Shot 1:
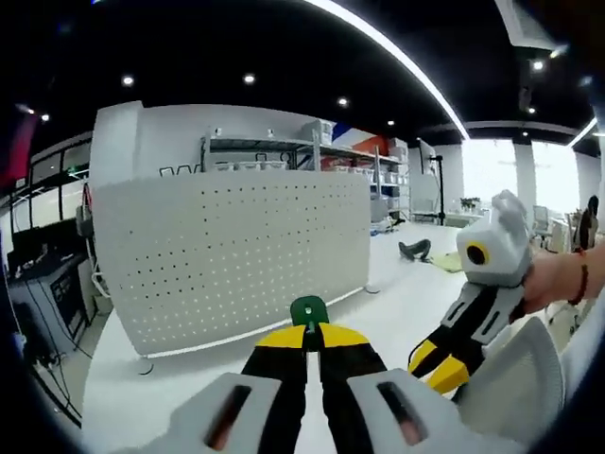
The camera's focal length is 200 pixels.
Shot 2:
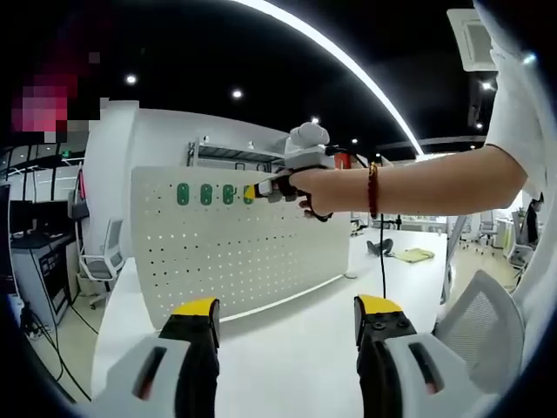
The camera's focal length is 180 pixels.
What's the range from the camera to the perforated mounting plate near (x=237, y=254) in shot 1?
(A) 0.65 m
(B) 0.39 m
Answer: (B) 0.39 m
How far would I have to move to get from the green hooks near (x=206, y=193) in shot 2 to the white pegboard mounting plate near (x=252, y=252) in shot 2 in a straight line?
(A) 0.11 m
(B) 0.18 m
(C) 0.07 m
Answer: (B) 0.18 m
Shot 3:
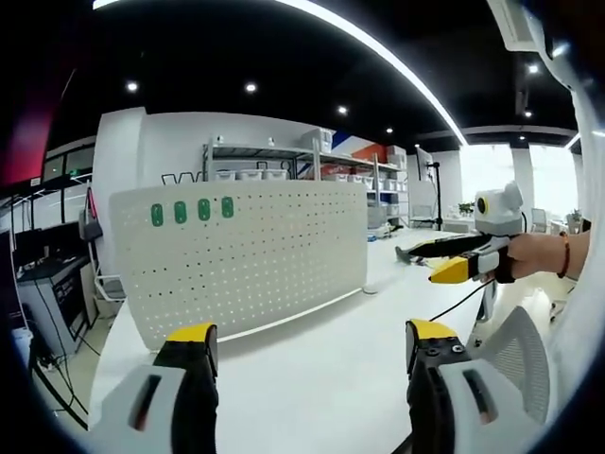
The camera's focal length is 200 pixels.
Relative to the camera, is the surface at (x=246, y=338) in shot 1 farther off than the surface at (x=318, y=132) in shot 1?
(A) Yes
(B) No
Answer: (B) No
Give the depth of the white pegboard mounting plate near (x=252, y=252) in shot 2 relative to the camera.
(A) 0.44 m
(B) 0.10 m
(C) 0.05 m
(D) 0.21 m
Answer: (A) 0.44 m
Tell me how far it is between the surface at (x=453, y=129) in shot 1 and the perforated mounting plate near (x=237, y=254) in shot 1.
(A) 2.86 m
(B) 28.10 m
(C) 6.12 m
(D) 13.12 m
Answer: (C) 6.12 m
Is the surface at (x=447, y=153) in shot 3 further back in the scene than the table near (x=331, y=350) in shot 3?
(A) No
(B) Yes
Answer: (B) Yes
